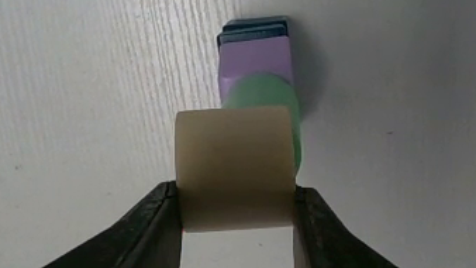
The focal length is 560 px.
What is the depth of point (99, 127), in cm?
30.1
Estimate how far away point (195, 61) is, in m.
0.288
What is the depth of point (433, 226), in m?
0.306
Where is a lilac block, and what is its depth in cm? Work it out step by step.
Pixel: (242, 59)
Edge pixels: (218, 73), (290, 64)
Apparent span = sqrt((290 - 218)^2 + (73 - 64)^2) = 73 px
Physical span: about 2.9 cm
Depth = focal length * physical span / apparent span = 560 * 2.9 / 73 = 22.2 cm
